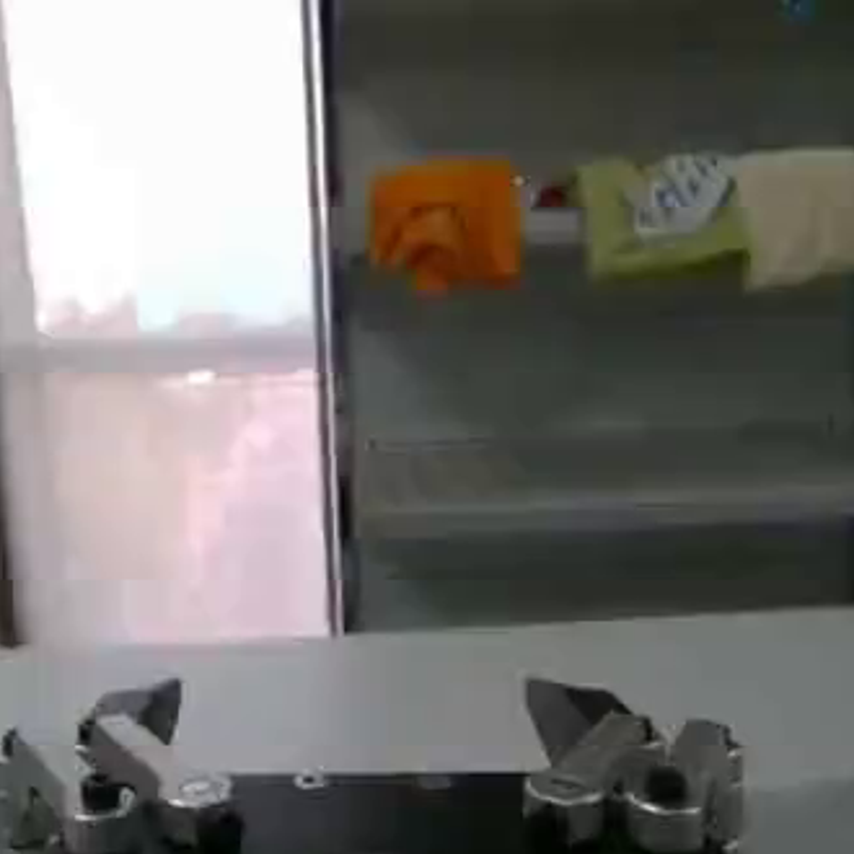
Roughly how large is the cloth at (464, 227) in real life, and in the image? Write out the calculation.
Actual span ~ 17.8 cm
Edge pixels: (371, 227), (518, 227)
Span in the image = 518 - 371 = 147 px
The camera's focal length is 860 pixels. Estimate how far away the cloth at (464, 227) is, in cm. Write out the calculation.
Depth = focal length * actual span / span in the image = 860 * 17.8 / 147 = 104.1 cm
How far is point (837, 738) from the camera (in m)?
0.417
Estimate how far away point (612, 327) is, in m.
1.424
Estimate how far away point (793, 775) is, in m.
0.389
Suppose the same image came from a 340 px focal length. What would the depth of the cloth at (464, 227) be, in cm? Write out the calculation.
Depth = focal length * actual span / span in the image = 340 * 17.8 / 147 = 41.2 cm
